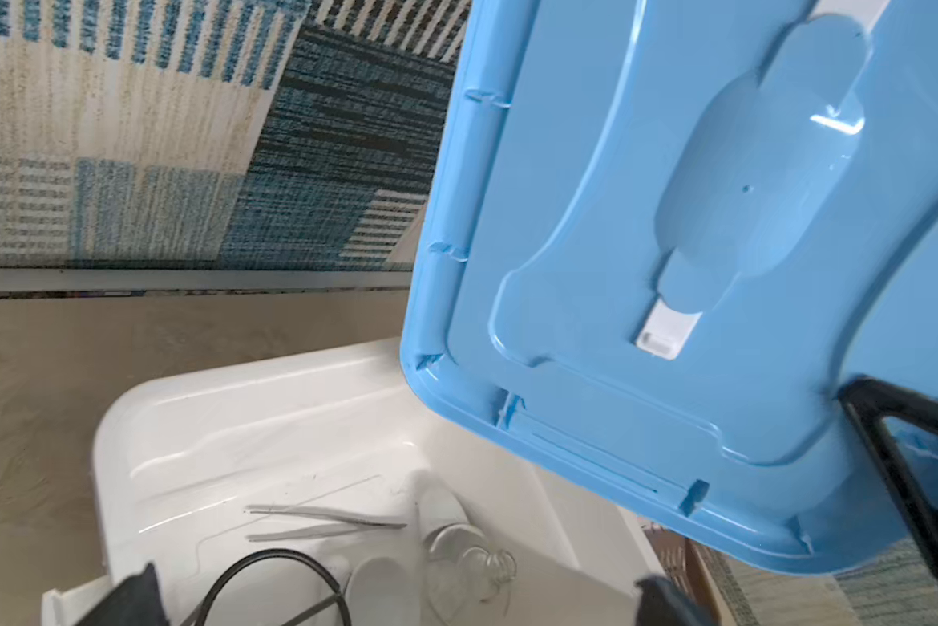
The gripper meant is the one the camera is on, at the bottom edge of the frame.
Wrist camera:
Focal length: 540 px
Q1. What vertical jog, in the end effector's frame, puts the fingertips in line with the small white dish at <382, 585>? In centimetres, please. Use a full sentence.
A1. The up/down offset of the small white dish at <382, 585> from the tool axis, in the gripper frame, is 28.9 centimetres down.

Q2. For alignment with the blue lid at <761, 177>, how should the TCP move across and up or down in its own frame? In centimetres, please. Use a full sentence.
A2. The sideways and vertical offset from the gripper's axis to the blue lid at <761, 177> is 14.2 centimetres to the right and 3.5 centimetres up.

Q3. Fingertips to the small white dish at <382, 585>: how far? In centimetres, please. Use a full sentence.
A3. Right now, the small white dish at <382, 585> is 36.5 centimetres from the gripper tips.

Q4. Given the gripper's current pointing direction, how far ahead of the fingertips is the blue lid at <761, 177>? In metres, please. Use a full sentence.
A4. Along the tool axis, the blue lid at <761, 177> sits beyond the tool tip by 0.141 metres.

